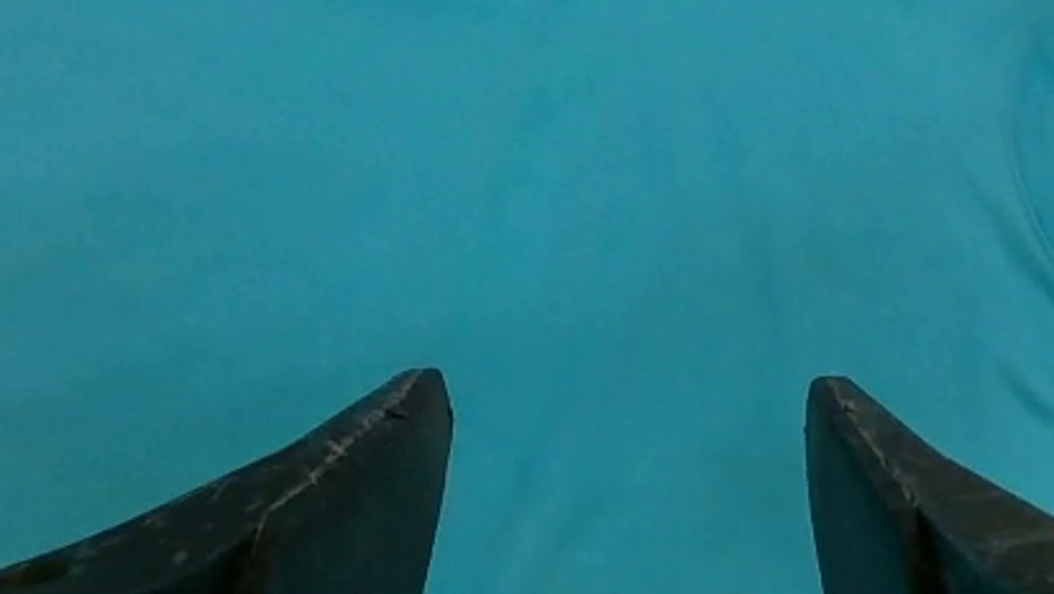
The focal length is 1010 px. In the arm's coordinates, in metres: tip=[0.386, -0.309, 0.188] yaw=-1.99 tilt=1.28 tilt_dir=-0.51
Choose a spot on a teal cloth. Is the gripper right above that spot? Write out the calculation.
Teal cloth: pixel (640, 96)
Spot straight below the gripper: (474, 541)
Gap right in the picture ≈ 0.046 m
Gap up in the picture ≈ 0.157 m
Picture right, in the arm's axes = (cos(yaw), sin(yaw)) = (cos(-1.99), sin(-1.99)) = (-0.407, -0.913)
Picture up, in the arm's axes = (-sin(yaw), cos(yaw)) = (0.913, -0.407)
Move = gap right × picture right + gap up × picture up = 0.046 × (-0.407, -0.913) + 0.157 × (0.913, -0.407) = (0.125, -0.106) m
Target = tip + move = (0.386, -0.309) + (0.125, -0.106) = (0.511, -0.415) m
Length of the move = √(0.125² + (-0.106)²) = 0.164 m
Lined up (within 0.02 m)? 0.164 ≥ 0.02, so no
